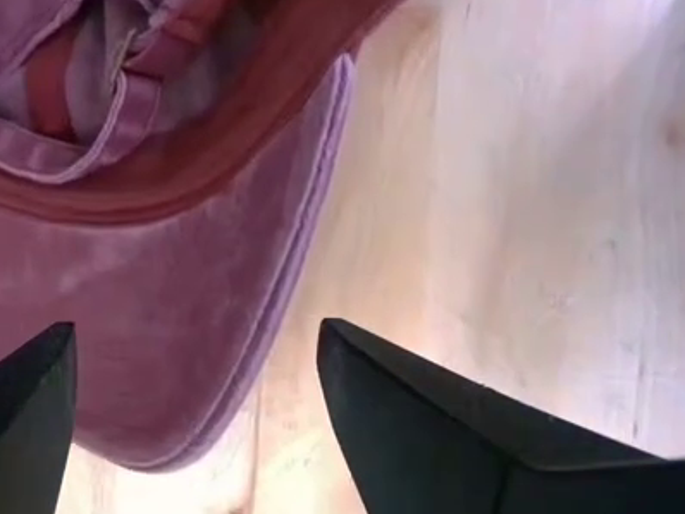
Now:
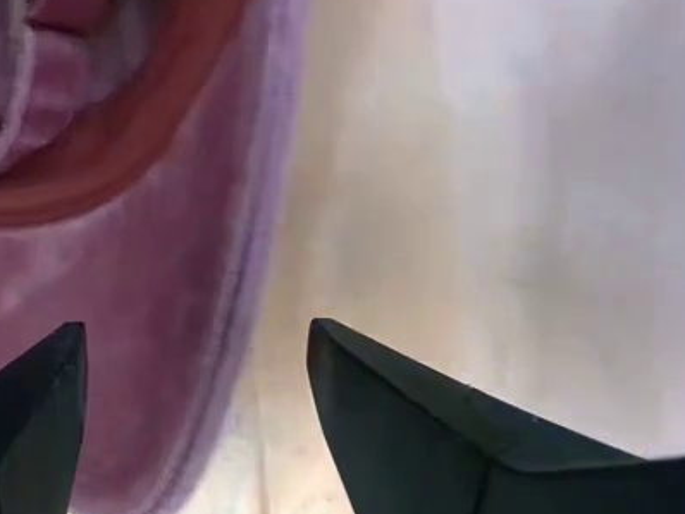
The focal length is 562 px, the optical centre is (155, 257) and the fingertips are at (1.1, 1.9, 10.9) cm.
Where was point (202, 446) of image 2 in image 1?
[229, 411]
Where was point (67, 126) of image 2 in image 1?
[134, 149]
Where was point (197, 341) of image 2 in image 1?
[233, 335]
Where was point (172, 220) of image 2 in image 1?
[221, 244]
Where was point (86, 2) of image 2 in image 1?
[171, 60]
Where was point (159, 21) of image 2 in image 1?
[225, 83]
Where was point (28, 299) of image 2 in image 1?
[84, 284]
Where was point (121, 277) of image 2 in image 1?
[165, 279]
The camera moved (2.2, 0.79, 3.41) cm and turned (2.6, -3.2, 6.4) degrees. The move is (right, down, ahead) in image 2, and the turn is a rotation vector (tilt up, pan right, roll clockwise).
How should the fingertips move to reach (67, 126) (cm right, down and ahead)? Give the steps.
Same point in image 1: (134, 149)
Lens distortion: small
Without the rotation = (134, 149) rotated by (-2.6, 3.2, -6.4) degrees = (155, 177)
Shift in x = 155 - 67 = 88 px
Pixels from centre = 155 - 155 = 0 px
Depth = (focal length · move right - pixels from centre · move ahead) / shift = (562 · 2.2 - 0 · 3.41) / 88 = (1236.4 - 0) / 88 = 1236.4 / 88 = 14.1 cm
Right of the camera = (x - centre x) · depth / focal length = (67 - 155) · 14.1 / 562 = -2.2 cm
Down from the camera = (y - centre y) · depth / focal length = (126 - 257) · 14.1 / 562 = -3.3 cm
From the fingertips = (right, down, depth) - fingertips = (-2.2, -3.3, 14.1) - (1.1, 1.9, 10.9) = (-3.3, -5.2, 3.2) cm
Between the fingers? no
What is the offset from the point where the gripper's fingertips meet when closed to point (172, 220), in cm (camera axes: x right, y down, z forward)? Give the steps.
Same point in image 1: (221, 244)
Lens distortion: small
Without the rotation = (221, 244) rotated by (-2.6, 3.2, -6.4) degrees = (253, 260)
Shift in x = 253 - 172 = 81 px
Pixels from centre = 253 - 155 = 98 px
Depth = (focal length · move right - pixels from centre · move ahead) / shift = (562 · 2.2 - 98 · 3.41) / 81 = (1236.4 - 334.18) / 81 = 902.22 / 81 = 11.1 cm
Right of the camera = (x - centre x) · depth / focal length = (172 - 155) · 11.1 / 562 = 0.3 cm
Down from the camera = (y - centre y) · depth / focal length = (220 - 257) · 11.1 / 562 = -0.7 cm
From the fingertips = (right, down, depth) - fingertips = (0.3, -0.7, 11.1) - (1.1, 1.9, 10.9) = (-0.8, -2.6, 0.2) cm
Between the fingers? no
